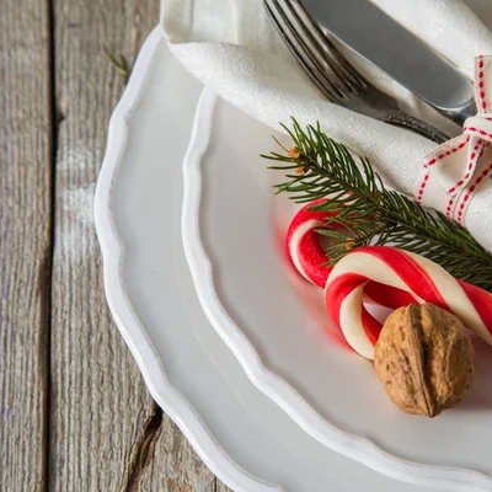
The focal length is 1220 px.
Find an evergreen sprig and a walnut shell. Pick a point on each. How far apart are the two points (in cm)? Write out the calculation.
Evergreen sprig: pixel (383, 213), depth: about 44.6 cm
Walnut shell: pixel (424, 359), depth: about 41.2 cm
Difference across the image: about 5.2 cm
Depth difference = 44.6 - 41.2 = 3.4 cm
Total distance = sqrt(difference across the image^2 + depth difference^2) = sqrt(5.2^2 + 3.4^2) = 6.2 cm
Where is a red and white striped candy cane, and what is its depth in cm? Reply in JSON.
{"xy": [456, 298], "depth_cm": 42.4}
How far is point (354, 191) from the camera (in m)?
0.441
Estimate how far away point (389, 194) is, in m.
0.446
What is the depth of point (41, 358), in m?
0.512
